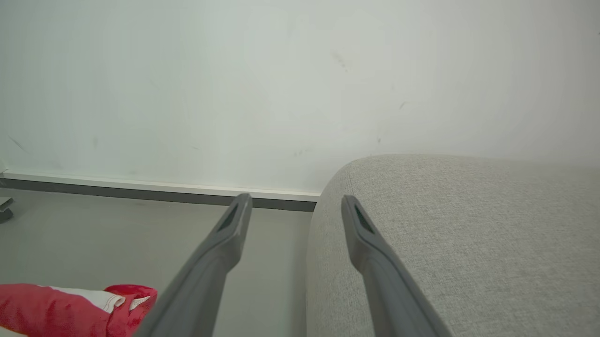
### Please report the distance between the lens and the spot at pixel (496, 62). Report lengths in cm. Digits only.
46.0

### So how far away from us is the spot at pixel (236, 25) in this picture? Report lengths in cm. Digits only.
44.8

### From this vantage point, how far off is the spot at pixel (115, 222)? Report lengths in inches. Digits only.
25.0

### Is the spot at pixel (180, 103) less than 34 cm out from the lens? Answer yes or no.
no

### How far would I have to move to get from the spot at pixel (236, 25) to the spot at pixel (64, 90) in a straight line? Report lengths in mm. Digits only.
463

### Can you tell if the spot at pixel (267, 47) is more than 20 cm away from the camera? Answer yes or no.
yes

